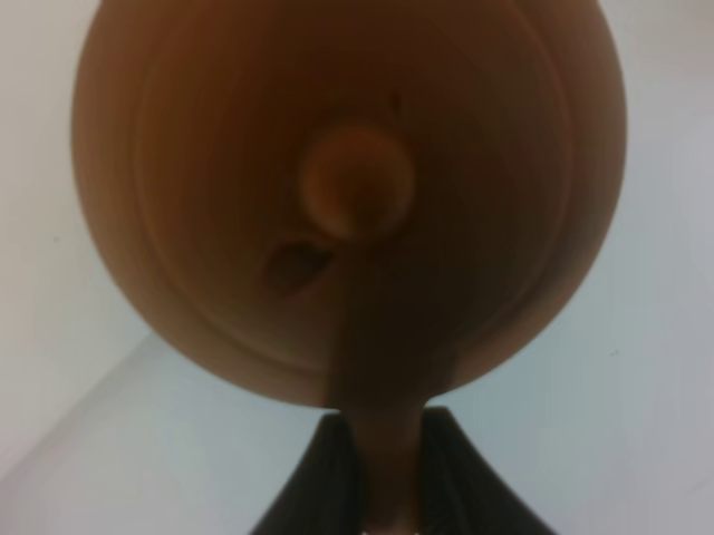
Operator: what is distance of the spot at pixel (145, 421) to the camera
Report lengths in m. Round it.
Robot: approx. 0.38 m
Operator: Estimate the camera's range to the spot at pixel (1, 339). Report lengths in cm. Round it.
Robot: approx. 36 cm
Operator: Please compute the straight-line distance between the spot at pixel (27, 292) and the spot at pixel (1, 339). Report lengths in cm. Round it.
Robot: approx. 4 cm
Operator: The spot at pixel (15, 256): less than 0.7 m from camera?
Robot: yes
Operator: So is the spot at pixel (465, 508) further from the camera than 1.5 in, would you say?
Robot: yes
